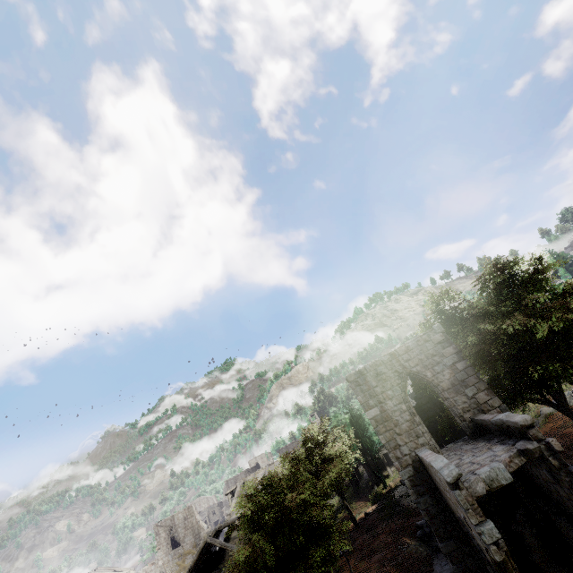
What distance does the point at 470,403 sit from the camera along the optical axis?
14234mm

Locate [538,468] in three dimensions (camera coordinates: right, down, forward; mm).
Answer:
(8879, 6419, 10094)

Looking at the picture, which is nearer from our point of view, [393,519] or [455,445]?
[455,445]

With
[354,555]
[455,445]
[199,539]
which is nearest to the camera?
[455,445]

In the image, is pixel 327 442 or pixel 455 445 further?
pixel 327 442

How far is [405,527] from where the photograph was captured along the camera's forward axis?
19.5 meters

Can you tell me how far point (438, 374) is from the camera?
1510 centimetres

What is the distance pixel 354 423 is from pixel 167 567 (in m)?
37.6

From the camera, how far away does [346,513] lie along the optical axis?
32.1 meters

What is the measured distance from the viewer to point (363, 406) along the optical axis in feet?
50.5

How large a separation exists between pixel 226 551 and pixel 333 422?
16563 millimetres

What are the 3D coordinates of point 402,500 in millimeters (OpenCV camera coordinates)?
(9441, 17387, 23328)

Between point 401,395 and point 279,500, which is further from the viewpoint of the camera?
point 401,395

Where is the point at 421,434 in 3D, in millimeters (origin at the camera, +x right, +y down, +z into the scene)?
(6691, 7358, 14227)

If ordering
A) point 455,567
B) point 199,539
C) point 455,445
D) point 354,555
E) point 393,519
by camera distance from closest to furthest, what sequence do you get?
point 455,567 < point 455,445 < point 354,555 < point 393,519 < point 199,539

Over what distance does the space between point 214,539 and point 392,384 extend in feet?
77.1

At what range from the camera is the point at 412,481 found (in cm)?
1358

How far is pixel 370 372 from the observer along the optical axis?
1600 cm

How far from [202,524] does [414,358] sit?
5344 cm

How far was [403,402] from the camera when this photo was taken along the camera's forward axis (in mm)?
14992

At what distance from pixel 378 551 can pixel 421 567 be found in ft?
12.8

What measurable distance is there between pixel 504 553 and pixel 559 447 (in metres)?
3.62

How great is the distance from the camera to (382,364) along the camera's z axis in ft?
52.5
